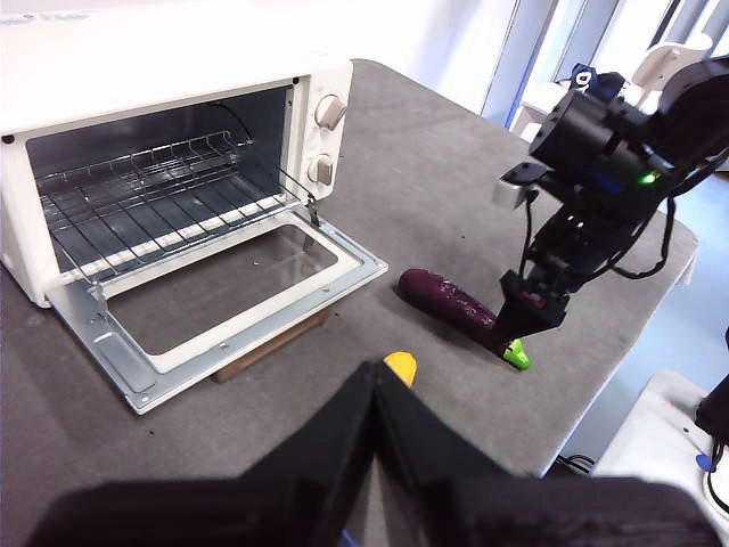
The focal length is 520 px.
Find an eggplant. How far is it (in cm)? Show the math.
Position in the image: (431, 293)
Endpoints: (459, 330), (476, 301)
Size in the image = √((476 - 459)² + (330 - 301)²) = 34 px
Real size ≈ 3.8 cm
Distance = focal length × real size / size in the image = 520 × 3.8 / 34 = 58.1 cm
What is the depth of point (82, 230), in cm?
54.6
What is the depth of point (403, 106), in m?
1.01
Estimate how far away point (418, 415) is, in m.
0.10
